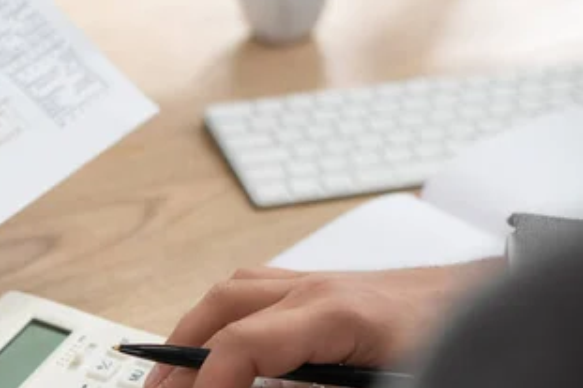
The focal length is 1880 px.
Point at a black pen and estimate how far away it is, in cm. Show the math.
Location: (295, 377)
Edges: (115, 347), (407, 381)
Apparent size = √((407 - 115)² + (381 - 347)²) = 294 px
Physical size ≈ 12.9 cm
Depth = focal length · physical size / apparent size = 1880 · 12.9 / 294 = 82.5 cm
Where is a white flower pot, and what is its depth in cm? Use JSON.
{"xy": [282, 4], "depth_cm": 121.4}
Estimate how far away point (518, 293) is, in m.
0.570
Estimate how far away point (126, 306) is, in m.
0.955
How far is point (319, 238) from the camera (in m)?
0.995
